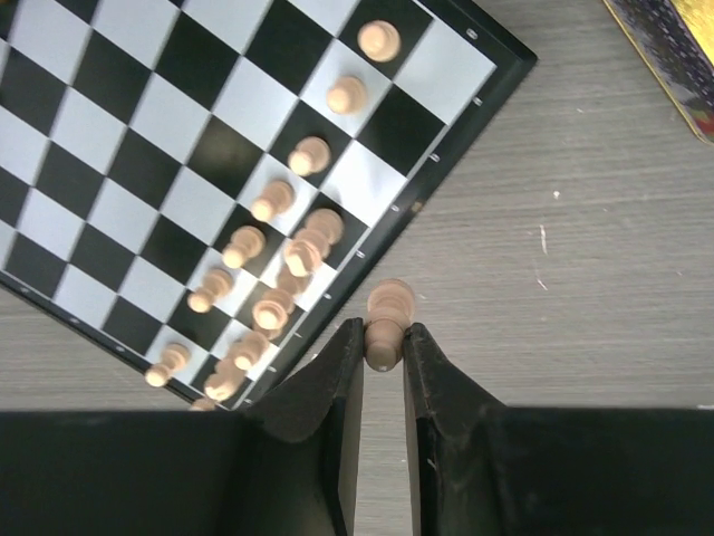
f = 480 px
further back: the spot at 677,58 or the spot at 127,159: the spot at 127,159
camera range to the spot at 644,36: 19.0 cm
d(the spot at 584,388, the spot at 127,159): 28.7 cm
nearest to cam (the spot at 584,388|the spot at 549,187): the spot at 549,187
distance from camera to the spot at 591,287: 25.7 cm
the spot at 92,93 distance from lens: 24.5 cm
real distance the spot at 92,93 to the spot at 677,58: 26.1 cm
